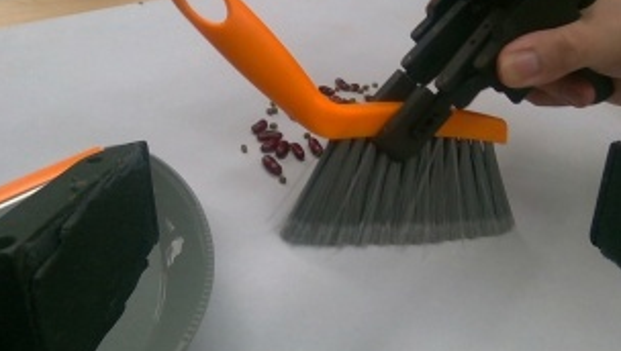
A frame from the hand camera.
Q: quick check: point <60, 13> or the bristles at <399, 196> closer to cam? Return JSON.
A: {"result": "bristles at <399, 196>"}
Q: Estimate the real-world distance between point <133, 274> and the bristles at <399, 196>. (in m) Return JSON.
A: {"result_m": 0.184}
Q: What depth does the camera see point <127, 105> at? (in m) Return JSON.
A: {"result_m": 0.310}
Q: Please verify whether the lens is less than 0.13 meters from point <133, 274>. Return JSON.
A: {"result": true}
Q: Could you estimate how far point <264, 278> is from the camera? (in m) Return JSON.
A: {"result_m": 0.226}
